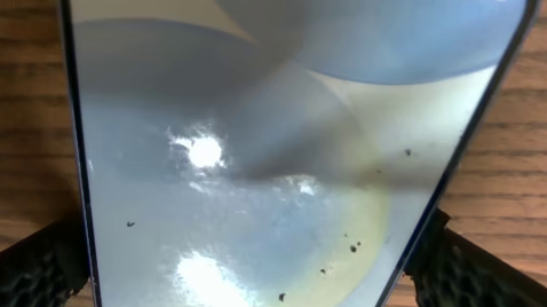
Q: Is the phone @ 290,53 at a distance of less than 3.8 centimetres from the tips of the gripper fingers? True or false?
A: false
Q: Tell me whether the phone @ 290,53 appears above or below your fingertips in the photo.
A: above
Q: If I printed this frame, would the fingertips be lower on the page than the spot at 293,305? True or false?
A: false
